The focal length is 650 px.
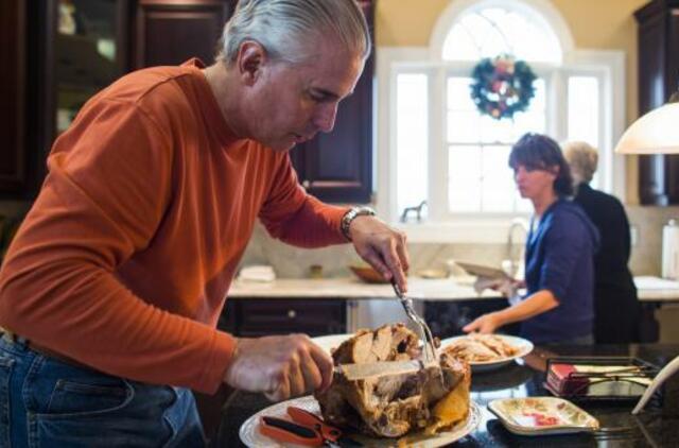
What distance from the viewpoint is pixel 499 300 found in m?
3.05

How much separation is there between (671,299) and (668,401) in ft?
7.11

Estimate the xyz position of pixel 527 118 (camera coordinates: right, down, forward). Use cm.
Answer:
(115, -64, 396)

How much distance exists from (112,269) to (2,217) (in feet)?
9.24

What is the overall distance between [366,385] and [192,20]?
283cm

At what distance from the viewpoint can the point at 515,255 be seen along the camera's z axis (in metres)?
3.76

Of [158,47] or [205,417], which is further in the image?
[158,47]

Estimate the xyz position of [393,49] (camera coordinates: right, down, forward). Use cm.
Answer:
(31, -101, 375)

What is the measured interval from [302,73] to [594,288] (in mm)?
2174

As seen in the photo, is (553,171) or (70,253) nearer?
(70,253)

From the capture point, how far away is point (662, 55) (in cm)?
350

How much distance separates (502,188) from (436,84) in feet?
2.46

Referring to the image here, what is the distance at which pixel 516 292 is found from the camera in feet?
8.36

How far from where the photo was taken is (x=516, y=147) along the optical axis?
97.5 inches

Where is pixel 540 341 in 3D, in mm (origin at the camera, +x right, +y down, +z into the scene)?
(692, 404, 2240)

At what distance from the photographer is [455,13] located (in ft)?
12.3

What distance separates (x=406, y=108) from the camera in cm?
389

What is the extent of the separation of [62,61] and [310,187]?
1336 mm

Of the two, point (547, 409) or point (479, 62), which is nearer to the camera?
point (547, 409)

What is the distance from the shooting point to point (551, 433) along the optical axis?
1.07 meters

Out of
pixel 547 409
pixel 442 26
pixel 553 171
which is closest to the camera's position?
pixel 547 409

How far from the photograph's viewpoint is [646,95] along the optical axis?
146 inches

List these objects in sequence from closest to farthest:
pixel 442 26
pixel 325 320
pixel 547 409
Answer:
pixel 547 409 < pixel 325 320 < pixel 442 26
